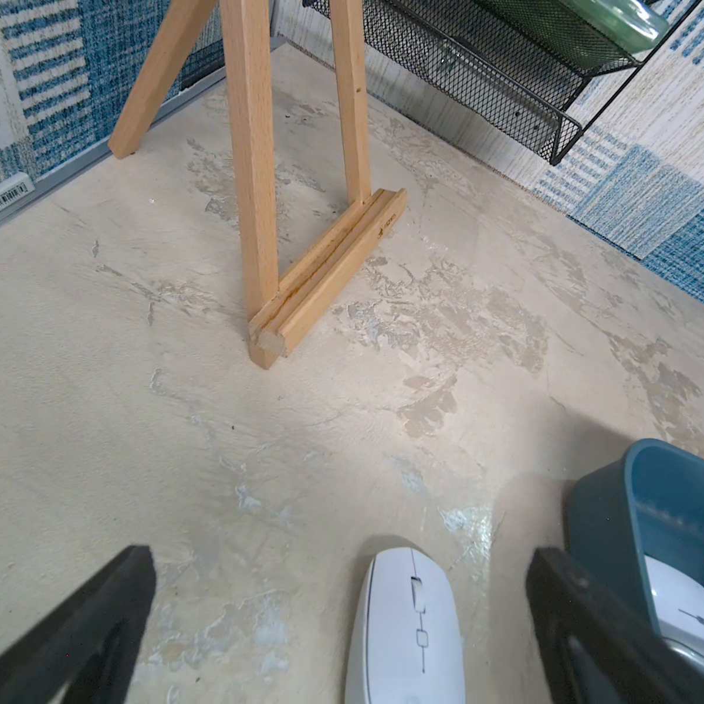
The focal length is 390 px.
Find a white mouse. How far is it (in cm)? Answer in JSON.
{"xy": [405, 649], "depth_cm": 19.1}
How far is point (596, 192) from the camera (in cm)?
54.0
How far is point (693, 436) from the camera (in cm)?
39.7
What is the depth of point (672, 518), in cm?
32.4
